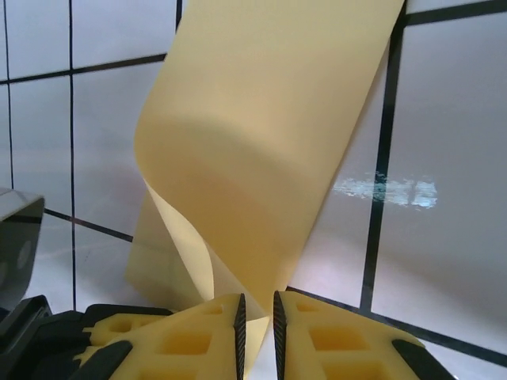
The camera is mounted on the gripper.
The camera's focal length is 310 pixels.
The alignment correction needed for the sheet at pixel [269, 158] in the gripper frame is 0.2 in to the right and 1.1 in up.
The depth of the sheet at pixel [269, 158] is 5.0 in.
